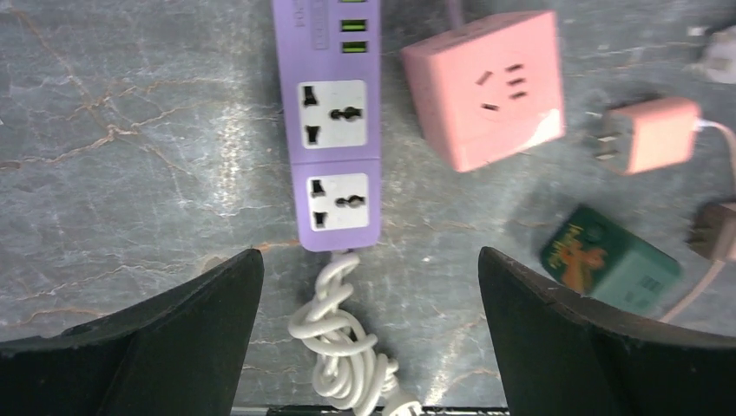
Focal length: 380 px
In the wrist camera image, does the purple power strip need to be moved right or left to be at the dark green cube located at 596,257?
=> Right
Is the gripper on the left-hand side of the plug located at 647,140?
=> Yes
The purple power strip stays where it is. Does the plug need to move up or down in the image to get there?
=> Up
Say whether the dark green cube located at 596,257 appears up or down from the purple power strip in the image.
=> Down
